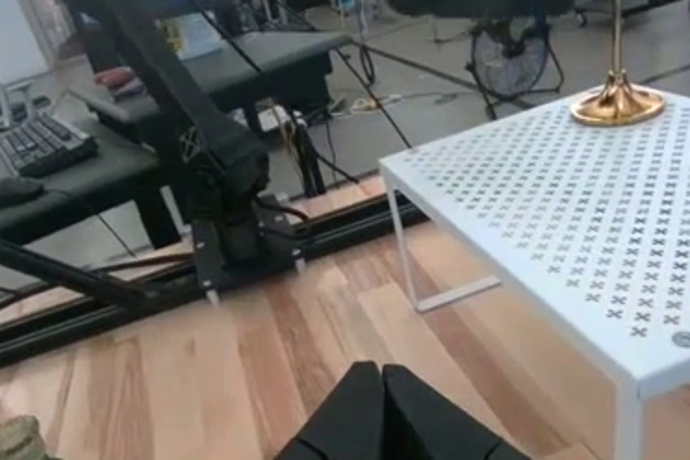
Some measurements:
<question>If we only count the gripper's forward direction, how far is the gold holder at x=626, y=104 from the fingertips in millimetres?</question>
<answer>377mm</answer>
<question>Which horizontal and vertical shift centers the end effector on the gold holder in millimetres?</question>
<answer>Right by 217mm / up by 25mm</answer>
